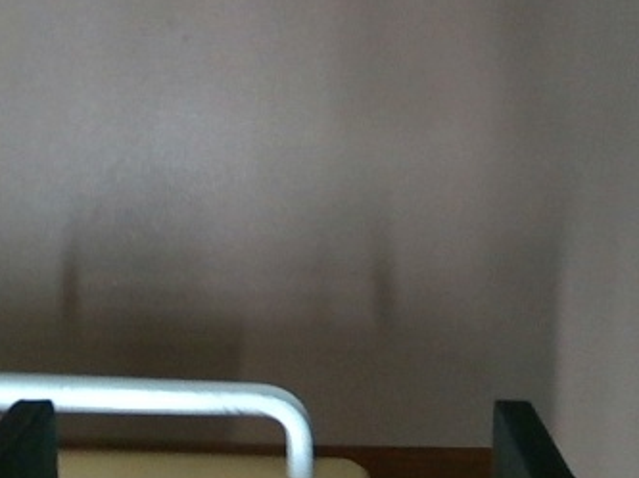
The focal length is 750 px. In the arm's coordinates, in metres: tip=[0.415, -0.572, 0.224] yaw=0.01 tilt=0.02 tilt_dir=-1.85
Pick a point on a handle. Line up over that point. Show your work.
Handle: pixel (75, 404)
Spot straight below the gripper: (306, 208)
Offset right in the picture ≈ -0.080 m
Offset up in the picture ≈ -0.043 m
Picture right, in the arm's axes = (cos(yaw), sin(yaw)) = (cos(0.01), sin(0.01)) = (1.000, 0.010)
Picture up, in the arm's axes = (-sin(yaw), cos(yaw)) = (-0.010, 1.000)
Move = offset right × picture right + offset up × picture up = -0.080 × (1.000, 0.010) + (-0.043) × (-0.010, 1.000) = (-0.080, -0.044) m
Goal = tip + move = (0.415, -0.572) + (-0.080, -0.044) = (0.335, -0.616) m
Distance to move = √((-0.080)² + (-0.044)²) = 0.091 m
Already lined up (within 0.02 m)? 0.091 ≥ 0.02, so no
